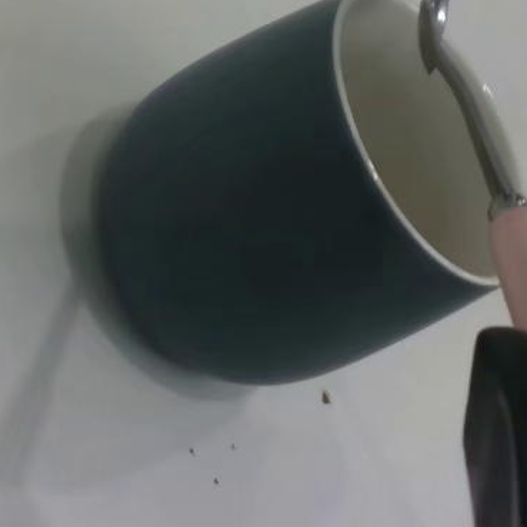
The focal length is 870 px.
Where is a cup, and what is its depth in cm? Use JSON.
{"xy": [294, 199], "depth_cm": 19.2}
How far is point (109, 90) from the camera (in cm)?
26.8
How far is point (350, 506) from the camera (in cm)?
27.3
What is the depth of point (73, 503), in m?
0.205
